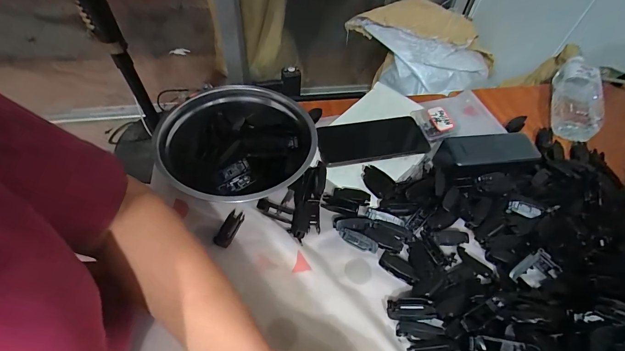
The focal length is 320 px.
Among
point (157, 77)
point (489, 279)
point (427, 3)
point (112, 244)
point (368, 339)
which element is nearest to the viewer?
point (112, 244)

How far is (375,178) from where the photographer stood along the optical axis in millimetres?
444

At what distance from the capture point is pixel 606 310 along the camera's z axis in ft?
0.996

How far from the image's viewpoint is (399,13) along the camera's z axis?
0.997 m

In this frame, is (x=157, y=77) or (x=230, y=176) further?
(x=157, y=77)

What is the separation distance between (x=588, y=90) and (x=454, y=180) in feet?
1.114

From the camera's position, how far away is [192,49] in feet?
5.075

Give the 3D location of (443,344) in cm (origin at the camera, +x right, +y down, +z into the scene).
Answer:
(12.8, 16.6, 31.4)

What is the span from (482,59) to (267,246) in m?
0.977

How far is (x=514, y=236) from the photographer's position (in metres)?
0.397

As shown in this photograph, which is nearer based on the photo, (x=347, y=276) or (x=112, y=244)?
(x=112, y=244)

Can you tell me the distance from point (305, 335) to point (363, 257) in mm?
112

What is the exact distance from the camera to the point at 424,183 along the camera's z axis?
1.378 feet

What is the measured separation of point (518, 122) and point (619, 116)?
188 millimetres

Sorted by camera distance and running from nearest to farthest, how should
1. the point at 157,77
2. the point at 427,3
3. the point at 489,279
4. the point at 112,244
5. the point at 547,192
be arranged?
the point at 112,244
the point at 489,279
the point at 547,192
the point at 427,3
the point at 157,77

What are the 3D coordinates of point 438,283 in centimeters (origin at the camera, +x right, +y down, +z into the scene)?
(14.0, 12.1, 35.8)

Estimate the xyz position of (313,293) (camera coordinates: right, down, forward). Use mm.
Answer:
(1, 131, 357)

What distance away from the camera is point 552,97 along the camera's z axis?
22.42 inches

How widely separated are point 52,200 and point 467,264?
1.348ft

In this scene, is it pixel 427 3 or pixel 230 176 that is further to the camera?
pixel 427 3

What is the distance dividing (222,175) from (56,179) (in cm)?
17.8

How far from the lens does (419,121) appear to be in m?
0.525

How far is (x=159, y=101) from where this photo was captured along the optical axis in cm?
129.5
